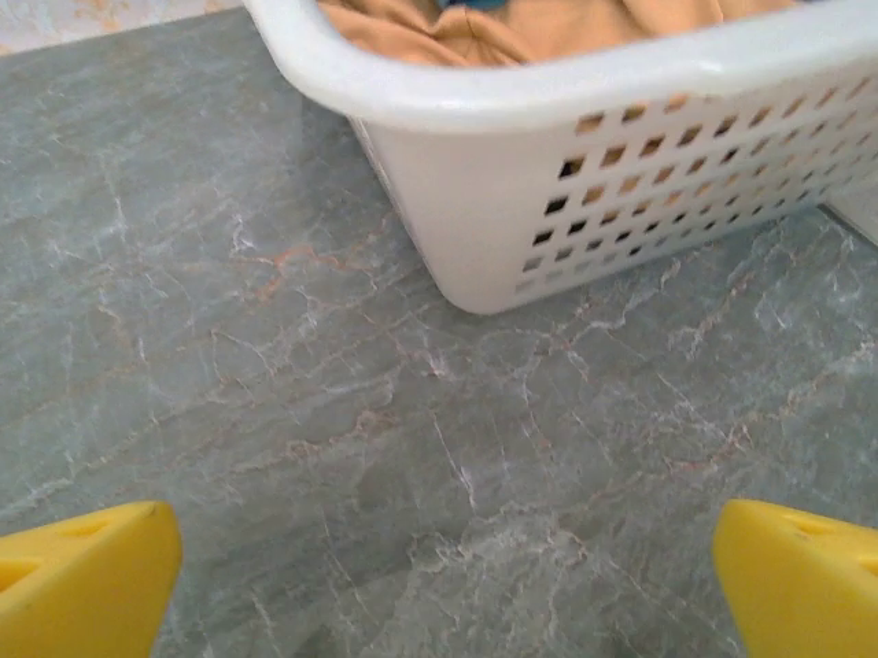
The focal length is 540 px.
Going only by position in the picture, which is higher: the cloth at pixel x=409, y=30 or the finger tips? the cloth at pixel x=409, y=30
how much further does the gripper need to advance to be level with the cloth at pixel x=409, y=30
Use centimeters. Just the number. 11.5
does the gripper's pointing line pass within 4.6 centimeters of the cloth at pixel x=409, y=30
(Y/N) N
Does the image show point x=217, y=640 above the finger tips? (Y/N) N
